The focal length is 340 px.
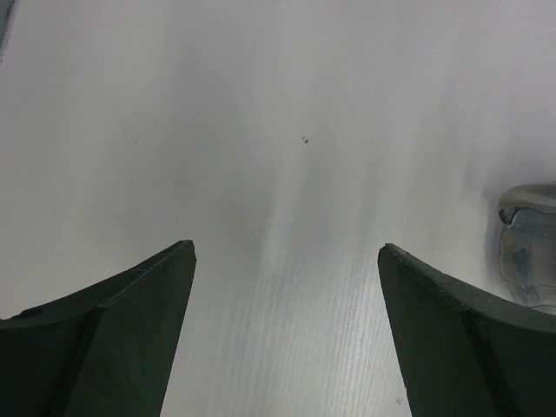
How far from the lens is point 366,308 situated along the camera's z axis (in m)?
0.229

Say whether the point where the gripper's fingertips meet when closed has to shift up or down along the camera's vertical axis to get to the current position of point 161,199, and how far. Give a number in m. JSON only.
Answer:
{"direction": "up", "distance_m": 0.025}

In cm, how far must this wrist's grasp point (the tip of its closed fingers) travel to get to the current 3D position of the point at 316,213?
8.2

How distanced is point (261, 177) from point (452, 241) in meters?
0.145

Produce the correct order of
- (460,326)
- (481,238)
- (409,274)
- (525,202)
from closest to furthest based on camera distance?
(460,326)
(409,274)
(525,202)
(481,238)

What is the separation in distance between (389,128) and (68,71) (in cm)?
21.0

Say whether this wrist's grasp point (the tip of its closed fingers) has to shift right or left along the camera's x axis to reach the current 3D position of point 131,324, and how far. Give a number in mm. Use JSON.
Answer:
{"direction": "left", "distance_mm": 42}

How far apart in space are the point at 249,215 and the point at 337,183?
0.063 meters

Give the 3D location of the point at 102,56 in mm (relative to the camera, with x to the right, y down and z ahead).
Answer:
(-111, -93, 206)

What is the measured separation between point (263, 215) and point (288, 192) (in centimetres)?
2.2

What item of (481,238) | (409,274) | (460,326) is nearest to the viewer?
(460,326)

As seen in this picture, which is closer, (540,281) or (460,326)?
(460,326)

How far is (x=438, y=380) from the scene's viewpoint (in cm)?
9.0

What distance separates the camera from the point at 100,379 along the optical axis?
0.251 feet

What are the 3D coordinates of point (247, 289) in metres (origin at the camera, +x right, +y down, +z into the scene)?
(-0.022, 0.051, 0.216)

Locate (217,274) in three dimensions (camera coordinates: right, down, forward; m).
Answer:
(-0.041, 0.041, 0.213)

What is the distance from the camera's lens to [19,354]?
54 mm

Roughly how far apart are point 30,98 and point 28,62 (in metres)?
0.021

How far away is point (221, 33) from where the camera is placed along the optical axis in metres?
0.220

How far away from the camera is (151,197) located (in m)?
0.208

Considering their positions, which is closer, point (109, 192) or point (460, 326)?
point (460, 326)

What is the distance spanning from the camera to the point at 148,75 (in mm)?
211

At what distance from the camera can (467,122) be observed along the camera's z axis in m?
0.251

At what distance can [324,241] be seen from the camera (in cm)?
22.6

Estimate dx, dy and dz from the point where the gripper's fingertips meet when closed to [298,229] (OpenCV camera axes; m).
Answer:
(0.010, -0.006, 0.074)

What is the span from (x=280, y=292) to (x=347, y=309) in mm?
47
